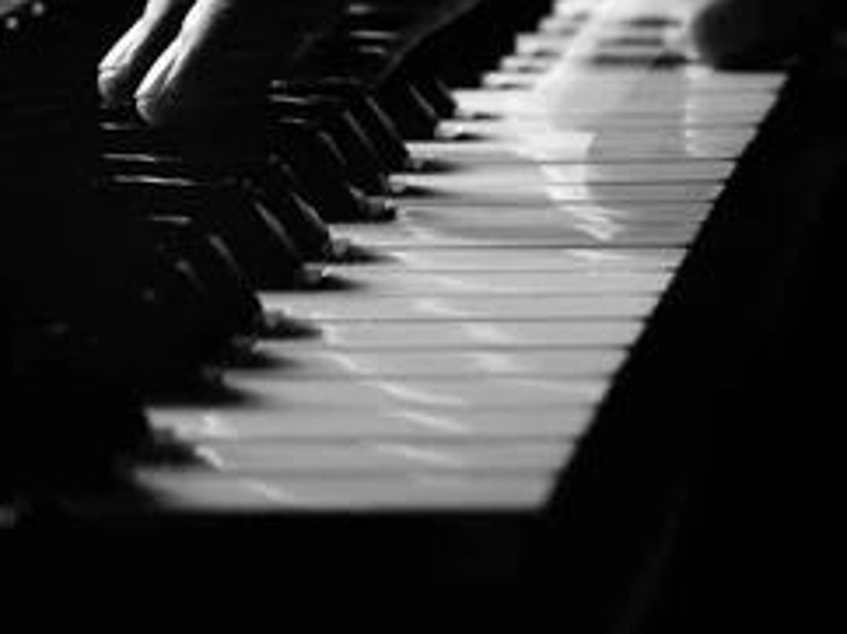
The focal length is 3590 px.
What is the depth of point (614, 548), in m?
0.900
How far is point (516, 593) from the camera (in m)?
0.865
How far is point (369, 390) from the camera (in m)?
0.962
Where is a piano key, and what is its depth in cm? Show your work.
Pixel: (369, 422)
Endpoints: (152, 422), (593, 415)
Size in pixels = sqrt((593 - 152)^2 + (422 - 415)^2) = 441 px
Real size: about 11.5 cm
Depth = focal length * real size / size in pixels = 3590 * 11.5 / 441 = 93.6 cm
